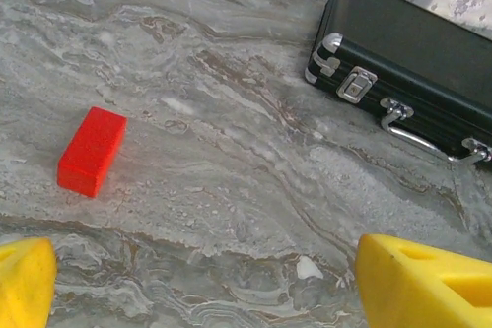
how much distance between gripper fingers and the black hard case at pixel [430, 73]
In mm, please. The black hard case at pixel [430, 73] sits 400 mm from the gripper's fingertips.
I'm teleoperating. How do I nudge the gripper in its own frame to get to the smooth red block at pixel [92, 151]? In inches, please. In the end effector's own frame, reaching the smooth red block at pixel [92, 151] takes a move of 3.1 in to the left, 2.8 in down and 6.6 in forward.
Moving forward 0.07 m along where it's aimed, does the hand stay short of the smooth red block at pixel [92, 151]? yes
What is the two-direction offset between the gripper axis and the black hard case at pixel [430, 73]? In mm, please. To center the black hard case at pixel [430, 73] on the tool axis, the gripper moves 238 mm to the right and 64 mm down.
